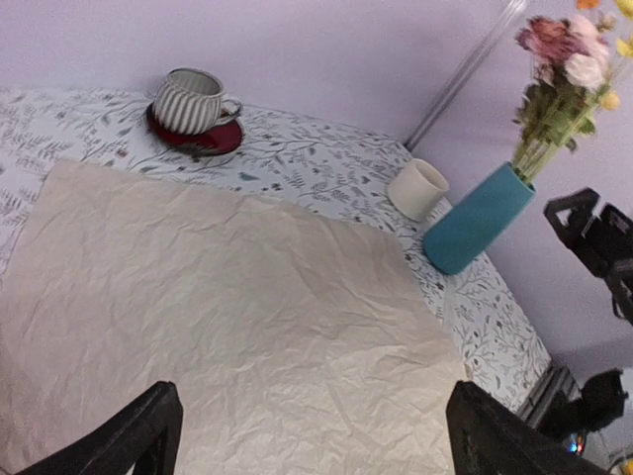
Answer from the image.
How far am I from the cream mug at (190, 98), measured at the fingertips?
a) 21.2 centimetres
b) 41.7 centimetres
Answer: b
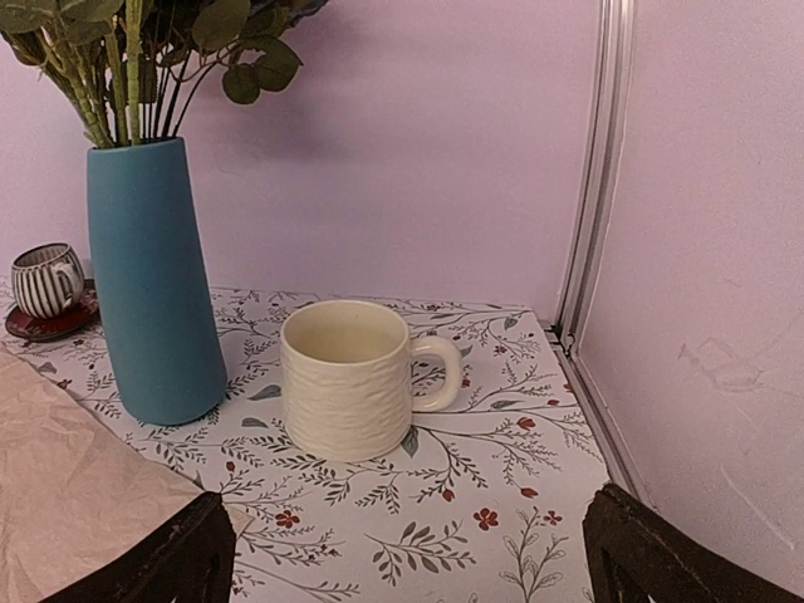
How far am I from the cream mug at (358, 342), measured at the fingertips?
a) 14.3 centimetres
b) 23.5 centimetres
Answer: b
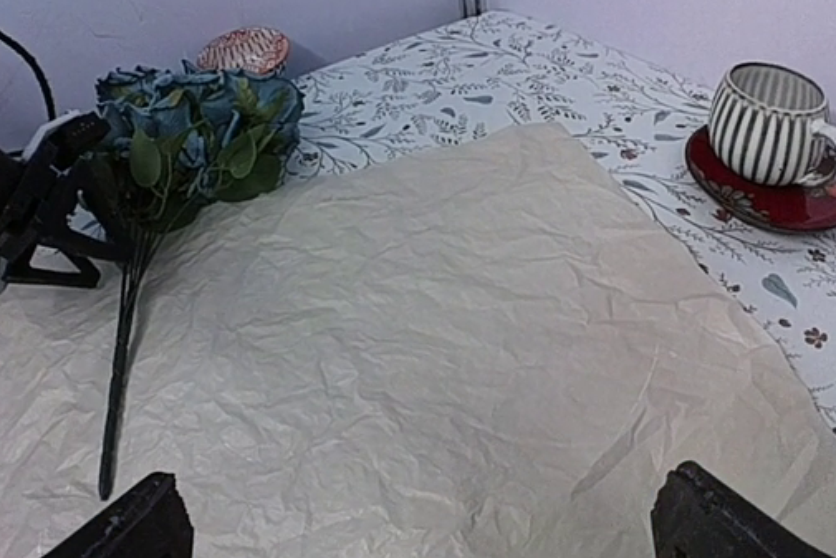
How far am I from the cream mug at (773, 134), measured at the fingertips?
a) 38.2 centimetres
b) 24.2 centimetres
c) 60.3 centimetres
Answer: a
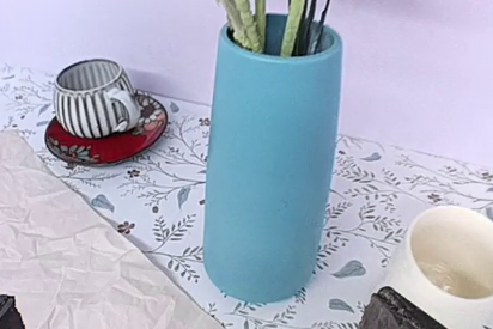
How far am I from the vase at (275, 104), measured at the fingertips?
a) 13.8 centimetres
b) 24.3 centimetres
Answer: a
